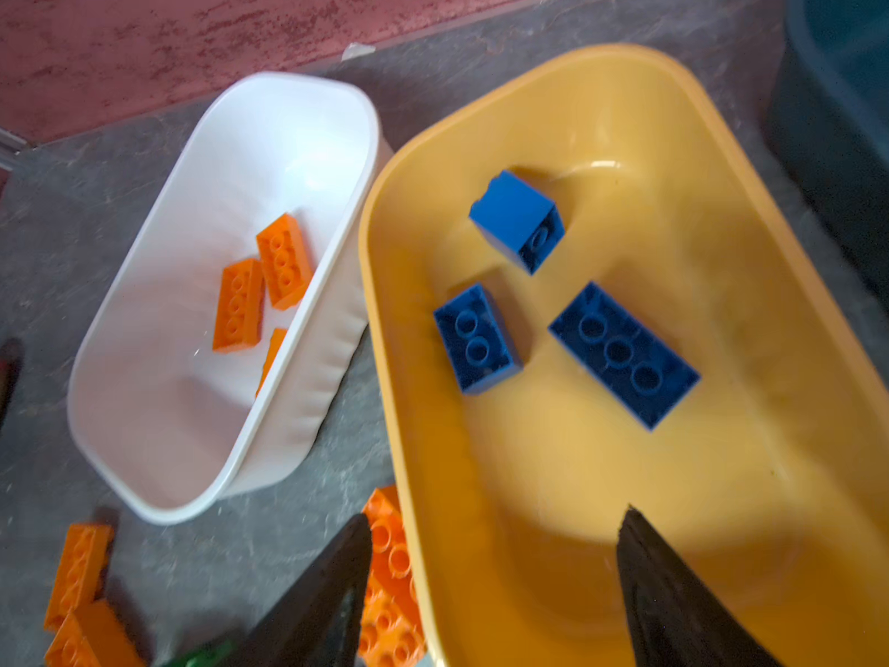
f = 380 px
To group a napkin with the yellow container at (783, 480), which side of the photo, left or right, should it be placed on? Right
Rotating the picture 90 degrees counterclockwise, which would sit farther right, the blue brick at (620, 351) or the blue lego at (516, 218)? The blue brick
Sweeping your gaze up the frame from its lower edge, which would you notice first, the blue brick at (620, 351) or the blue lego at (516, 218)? The blue brick
